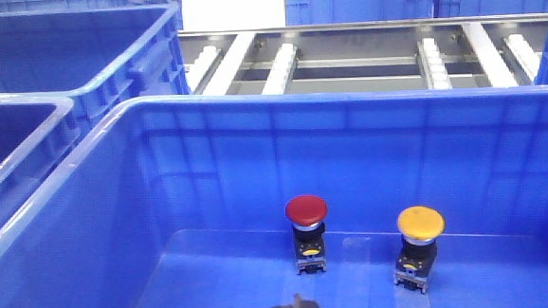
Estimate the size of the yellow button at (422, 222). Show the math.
Physical size ≈ 3.9 cm
Edge pixels: (397, 222), (445, 222)
Size in the image = 445 - 397 = 48 px
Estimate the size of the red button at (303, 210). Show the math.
Physical size ≈ 3.9 cm
Edge pixels: (285, 210), (327, 210)
Size in the image = 327 - 285 = 42 px
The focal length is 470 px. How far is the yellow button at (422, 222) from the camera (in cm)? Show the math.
Depth = focal length · physical size / size in the image = 470 · 3.9 / 48 = 38.2 cm
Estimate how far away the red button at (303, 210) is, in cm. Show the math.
Depth = focal length · physical size / size in the image = 470 · 3.9 / 42 = 43.6 cm
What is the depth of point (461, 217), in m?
0.477
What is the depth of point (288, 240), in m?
0.510
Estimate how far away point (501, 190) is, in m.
0.450
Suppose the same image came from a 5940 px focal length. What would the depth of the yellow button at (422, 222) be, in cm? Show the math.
Depth = focal length · physical size / size in the image = 5940 · 3.9 / 48 = 482.6 cm
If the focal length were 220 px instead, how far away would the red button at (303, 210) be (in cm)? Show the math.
Depth = focal length · physical size / size in the image = 220 · 3.9 / 42 = 20.4 cm
